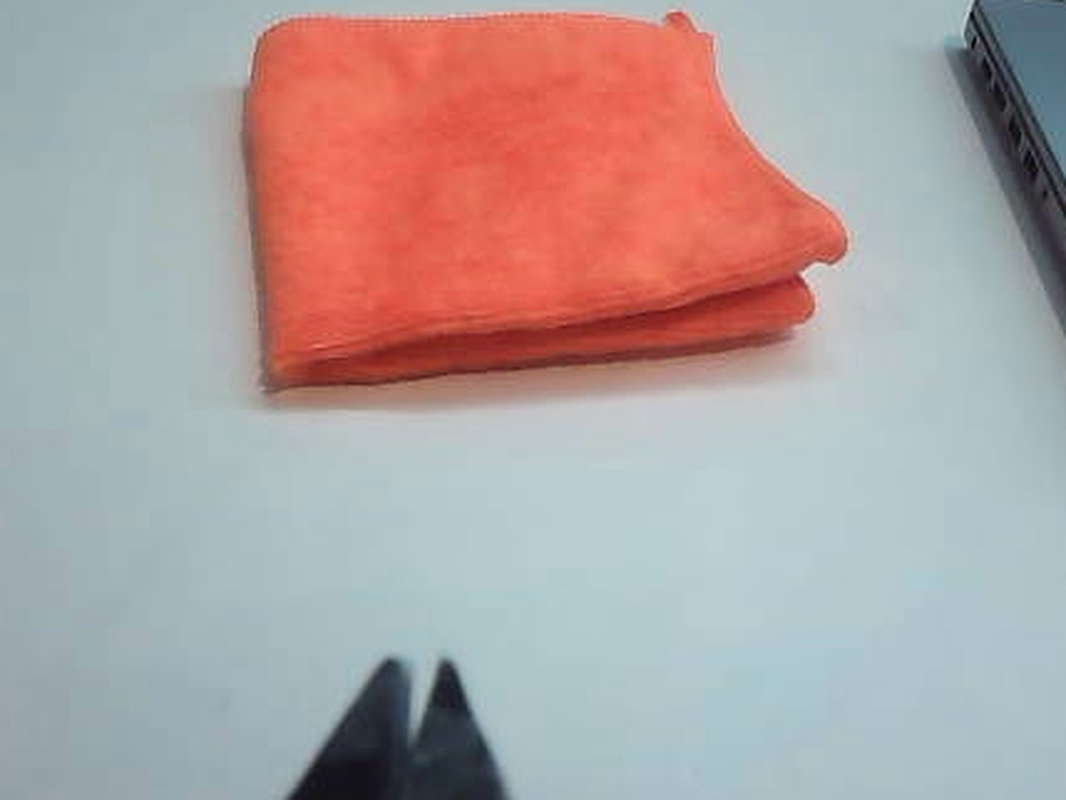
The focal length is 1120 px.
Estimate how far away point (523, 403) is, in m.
0.281
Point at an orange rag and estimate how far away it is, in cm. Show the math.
Pixel: (493, 190)
Opposite edges: (255, 206), (770, 163)
Span in the image = √((770 - 255)² + (206 - 163)²) = 517 px
True span ≈ 14.8 cm
Depth = focal length × true span / span in the image = 1120 × 14.8 / 517 = 32.1 cm
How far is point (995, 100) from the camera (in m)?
0.402
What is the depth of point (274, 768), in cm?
20.6
